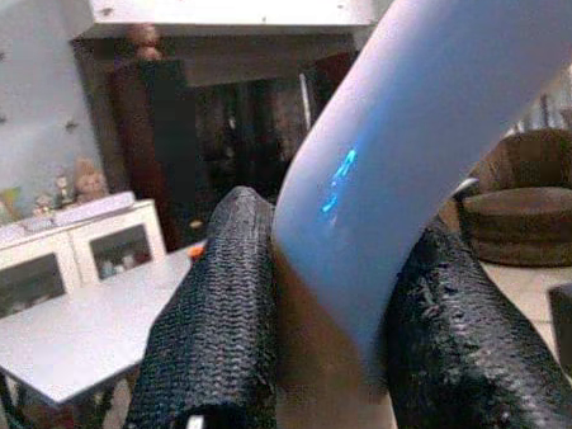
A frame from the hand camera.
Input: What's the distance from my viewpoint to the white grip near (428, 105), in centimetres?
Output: 6.7 cm
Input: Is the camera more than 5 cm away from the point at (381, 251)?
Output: yes
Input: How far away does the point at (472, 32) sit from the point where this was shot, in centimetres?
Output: 6.4 cm
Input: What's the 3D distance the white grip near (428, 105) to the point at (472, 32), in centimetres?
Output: 1.1 cm
